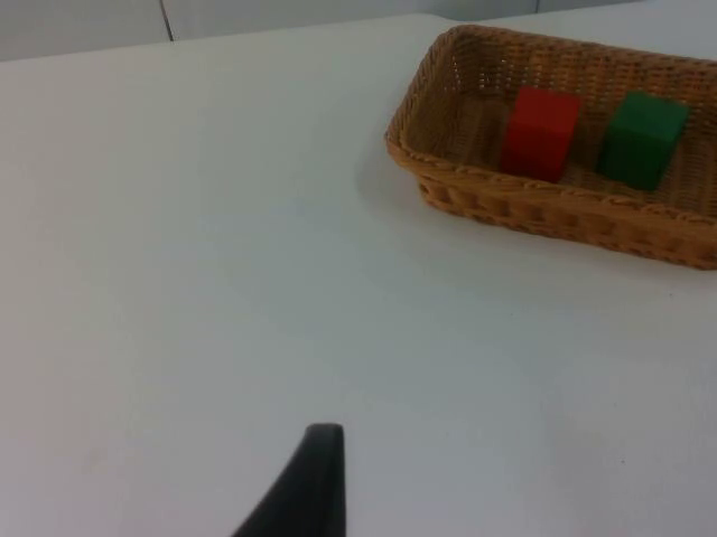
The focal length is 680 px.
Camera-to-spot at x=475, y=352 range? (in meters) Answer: Somewhere near 0.463 m.
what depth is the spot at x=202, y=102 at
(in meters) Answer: 0.654 m from the camera.
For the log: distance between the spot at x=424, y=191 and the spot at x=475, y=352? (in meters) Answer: 0.142 m
